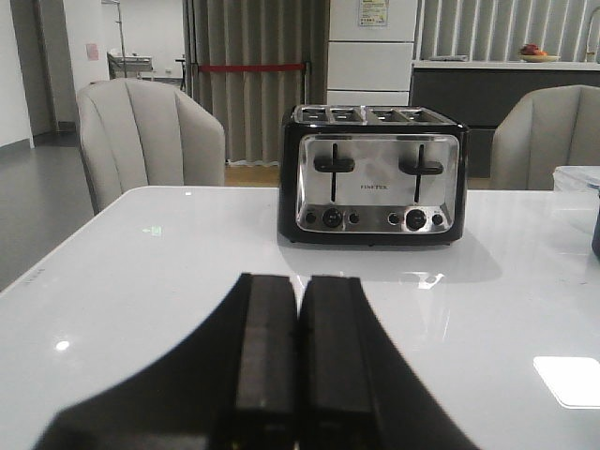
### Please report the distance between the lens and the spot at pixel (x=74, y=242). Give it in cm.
Close to 66 cm.

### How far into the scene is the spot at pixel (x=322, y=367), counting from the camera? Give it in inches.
The camera is 3 in from the spot at pixel (x=322, y=367).

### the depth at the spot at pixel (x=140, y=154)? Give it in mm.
1583 mm.

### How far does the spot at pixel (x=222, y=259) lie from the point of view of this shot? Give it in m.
0.61 m.

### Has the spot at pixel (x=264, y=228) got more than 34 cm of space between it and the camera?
Yes

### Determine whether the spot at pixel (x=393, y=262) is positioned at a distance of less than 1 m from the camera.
Yes

